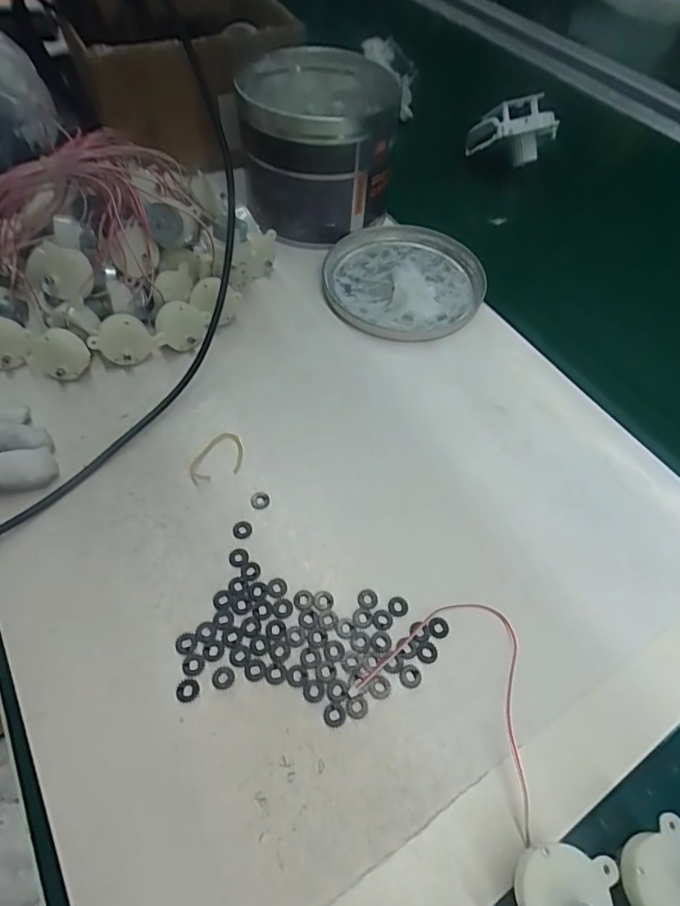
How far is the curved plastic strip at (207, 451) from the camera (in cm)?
30.2
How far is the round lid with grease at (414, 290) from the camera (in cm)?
40.9
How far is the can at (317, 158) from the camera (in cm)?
43.6
